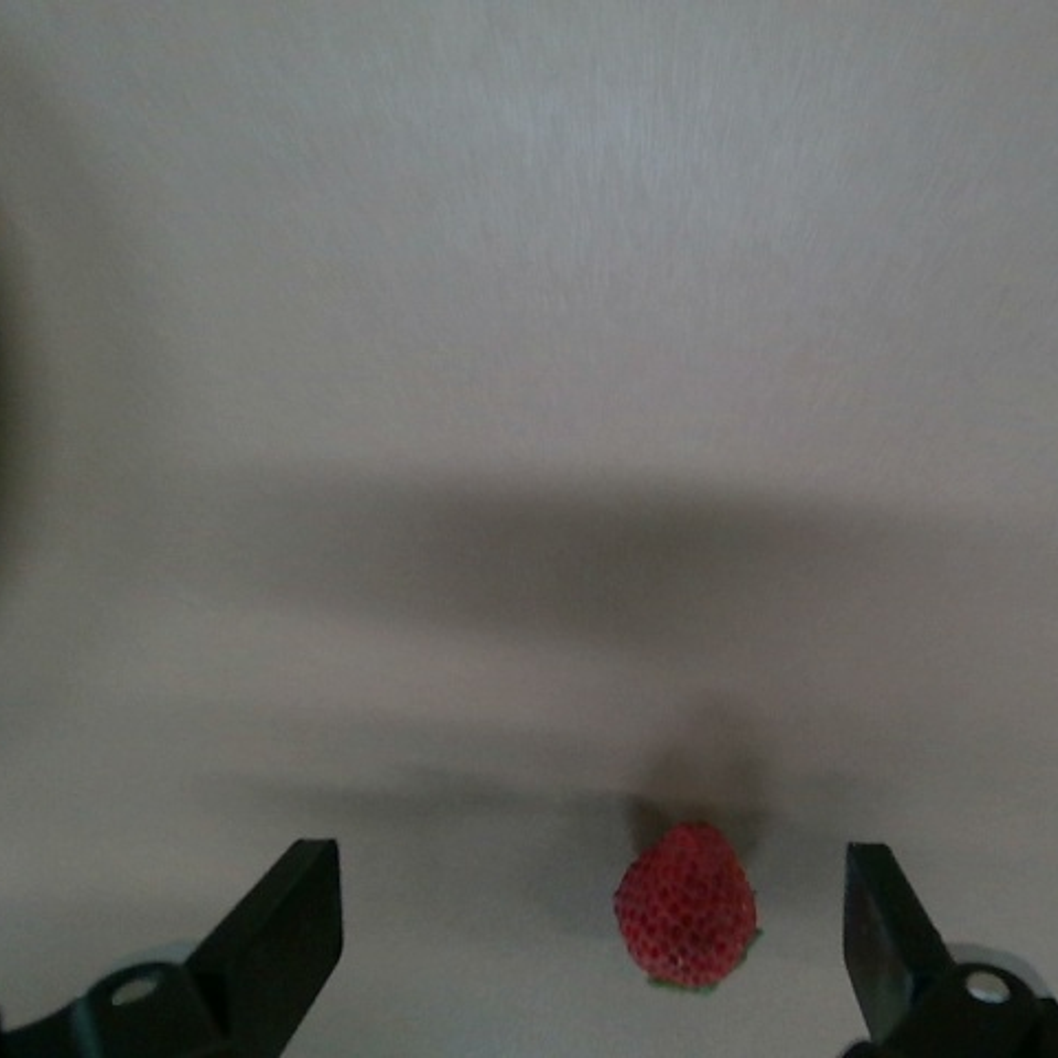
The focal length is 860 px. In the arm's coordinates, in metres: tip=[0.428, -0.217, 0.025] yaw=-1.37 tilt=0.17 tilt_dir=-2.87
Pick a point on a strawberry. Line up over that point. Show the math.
Strawberry: pixel (682, 902)
Spot straight below the gripper: (601, 777)
Offset right in the image ≈ 0.017 m
Offset up in the image ≈ -0.014 m
Image right, in the arm's axes = (cos(yaw), sin(yaw)) = (cos(-1.37), sin(-1.37)) = (0.199, -0.980)
Image up, in the arm's axes = (-sin(yaw), cos(yaw)) = (0.980, 0.199)
Move = offset right · image right + offset up · image up = 0.017 · (0.199, -0.980) + (-0.014) · (0.980, 0.199) = (-0.010, -0.019) m
Target = tip + move = (0.428, -0.217) + (-0.010, -0.019) = (0.418, -0.236) m
Distance to move = √((-0.010)² + (-0.019)²) = 0.021 m
Already lined up (within 0.02 m)? 0.021 ≥ 0.02, so no
